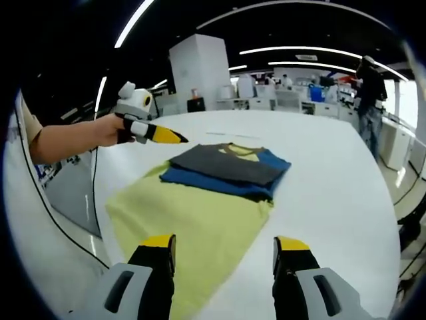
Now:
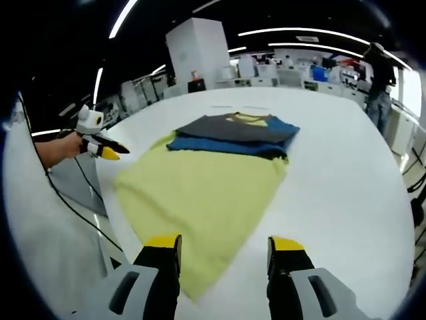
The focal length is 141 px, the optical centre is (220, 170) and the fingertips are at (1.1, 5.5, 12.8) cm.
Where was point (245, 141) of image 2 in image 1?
[235, 179]
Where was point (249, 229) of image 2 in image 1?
[230, 270]
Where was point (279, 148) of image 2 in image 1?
[265, 191]
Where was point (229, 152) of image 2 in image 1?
[217, 191]
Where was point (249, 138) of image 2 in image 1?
[238, 176]
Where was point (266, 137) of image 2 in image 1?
[255, 176]
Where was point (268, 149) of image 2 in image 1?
[255, 191]
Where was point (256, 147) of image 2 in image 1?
[244, 187]
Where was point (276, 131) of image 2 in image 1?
[266, 169]
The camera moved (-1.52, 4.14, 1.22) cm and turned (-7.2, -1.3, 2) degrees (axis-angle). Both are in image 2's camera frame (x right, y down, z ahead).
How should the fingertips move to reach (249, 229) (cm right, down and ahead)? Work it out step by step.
In image 1: (230, 270)
Lens distortion: too large to triangulate
Depth by eye ≈ 14.6 cm
Right of the camera ≈ 3.3 cm
Down from the camera ≈ 6.7 cm
From the fingertips = (right, down, depth) − fingertips = (3.3, 6.7, 14.6) − (1.1, 5.5, 12.8) = (2.2, 1.2, 1.8) cm
Is that point where the fingertips would close? no
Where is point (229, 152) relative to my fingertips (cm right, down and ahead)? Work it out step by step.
In image 1: (217, 191)
Lens distortion: small
With the camera's turn undone = (217, 191) rotated by (7.2, 1.3, -2) degrees = (221, 173)
Disparity in y = 173 − 152 = 21 px
Pixels from centre = 173 − 170 = 3 px
Depth = (focal length × move down − pixels from centre × move ahead) ÷ disparity = (141 × 4.14 − 3 × 1.22) ÷ 21 = (583.74 − 3.66) ÷ 21 = 580.08 ÷ 21 = 27.6 cm
Right of the camera = (x − centre x) × depth ÷ focal length = (229 − 220) × 27.6 ÷ 141 = 1.8 cm
Down from the camera = (y − centre y) × depth ÷ focal length = (152 − 170) × 27.6 ÷ 141 = -3.5 cm
From the fingertips = (right, down, depth) − fingertips = (1.8, -3.5, 27.6) − (1.1, 5.5, 12.8) = (0.7, -9.0, 14.8) cm
Is that point where the fingertips would close? no
